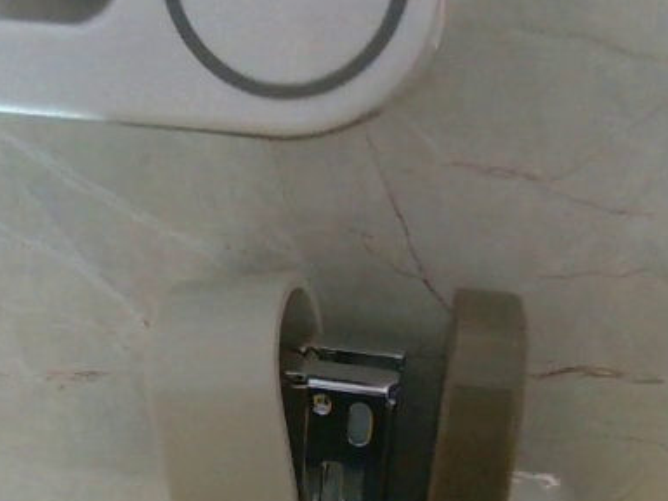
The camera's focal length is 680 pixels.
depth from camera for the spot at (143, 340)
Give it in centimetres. It's roughly 10.0 centimetres from the lens.
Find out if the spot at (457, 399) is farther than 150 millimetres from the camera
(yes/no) No
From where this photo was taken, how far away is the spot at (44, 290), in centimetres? About 10.0 centimetres from the camera.
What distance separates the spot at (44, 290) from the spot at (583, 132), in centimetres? I'd say 7.7 centimetres.
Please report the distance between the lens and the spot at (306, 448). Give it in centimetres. I'd say 7.7 centimetres.
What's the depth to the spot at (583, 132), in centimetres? Roughly 8.2 centimetres from the viewpoint.
